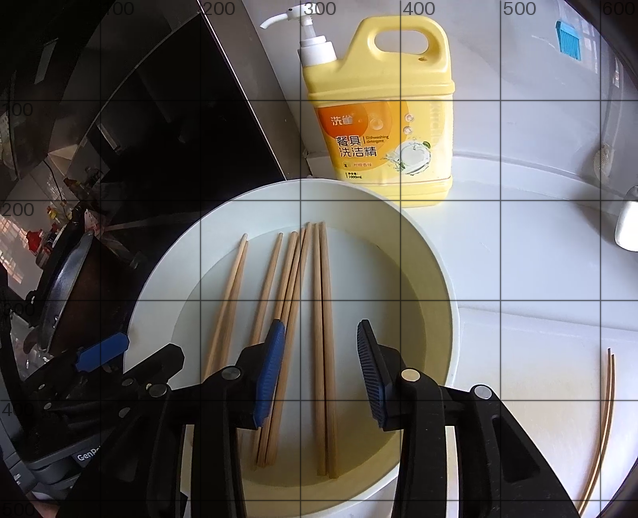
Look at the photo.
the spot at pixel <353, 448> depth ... 141 millimeters
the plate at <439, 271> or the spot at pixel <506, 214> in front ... the plate at <439, 271>
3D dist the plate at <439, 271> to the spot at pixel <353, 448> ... 136 millimeters
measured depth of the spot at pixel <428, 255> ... 153 millimeters
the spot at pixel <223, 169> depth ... 301 millimeters
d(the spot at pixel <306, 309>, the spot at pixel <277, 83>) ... 284 millimeters
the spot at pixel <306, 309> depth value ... 214 millimeters
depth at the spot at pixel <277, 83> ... 247 millimeters
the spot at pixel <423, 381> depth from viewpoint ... 71 millimeters
